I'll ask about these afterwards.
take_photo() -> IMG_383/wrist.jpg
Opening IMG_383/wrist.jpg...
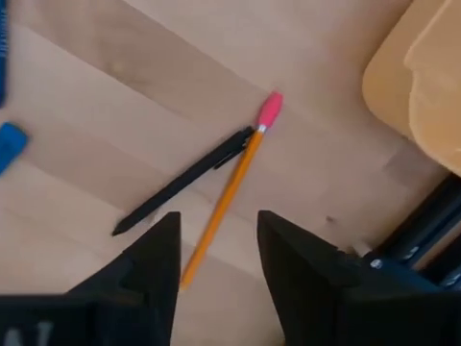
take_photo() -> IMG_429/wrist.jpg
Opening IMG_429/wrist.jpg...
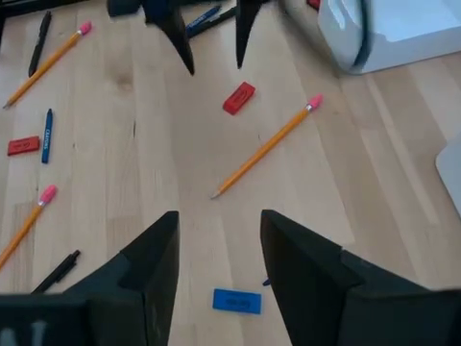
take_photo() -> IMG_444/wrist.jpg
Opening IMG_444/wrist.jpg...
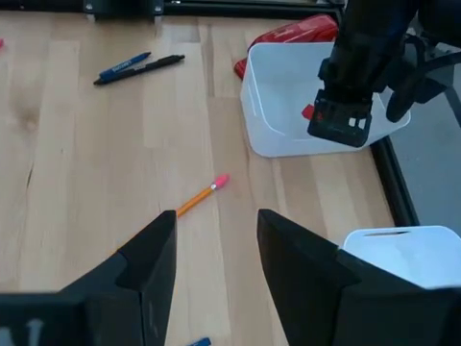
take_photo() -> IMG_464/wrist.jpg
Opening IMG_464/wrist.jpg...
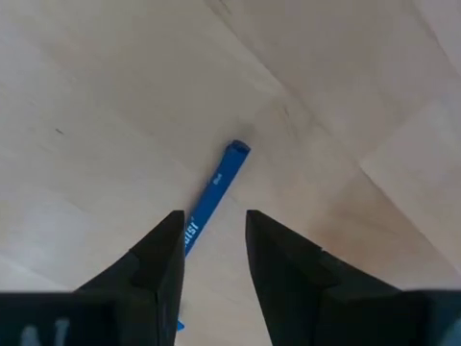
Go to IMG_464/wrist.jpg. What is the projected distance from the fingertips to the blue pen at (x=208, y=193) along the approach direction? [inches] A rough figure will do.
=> Around 1 inch.
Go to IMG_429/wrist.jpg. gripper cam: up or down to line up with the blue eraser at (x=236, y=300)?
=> Down.
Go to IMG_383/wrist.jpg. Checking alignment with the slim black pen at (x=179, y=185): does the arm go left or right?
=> Left.
